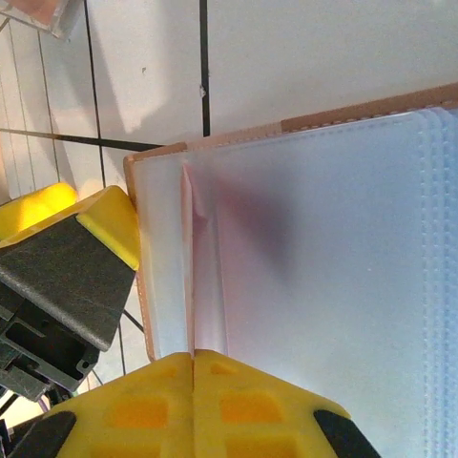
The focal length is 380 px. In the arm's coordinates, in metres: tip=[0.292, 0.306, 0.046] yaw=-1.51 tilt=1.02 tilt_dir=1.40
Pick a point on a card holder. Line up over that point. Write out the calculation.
Card holder: at (337, 239)
Going straight down, the gripper lands at: (265, 342)
Offset right in the image: about 0.020 m
Offset up in the image: about 0.035 m
Image right, in the arm's axes = (cos(yaw), sin(yaw)) = (cos(-1.51), sin(-1.51)) = (0.061, -0.998)
Image up, in the arm's axes = (-sin(yaw), cos(yaw)) = (0.998, 0.061)
Move = offset right * image right + offset up * image up = 0.020 * (0.061, -0.998) + 0.035 * (0.998, 0.061) = (0.036, -0.018) m
New position = tip + move = (0.292, 0.306) + (0.036, -0.018) = (0.328, 0.288) m
Distance to move = sqrt(0.036^2 + (-0.018)^2) = 0.040 m
Lined up before the move (within 0.02 m)? 0.040 >= 0.02, so no
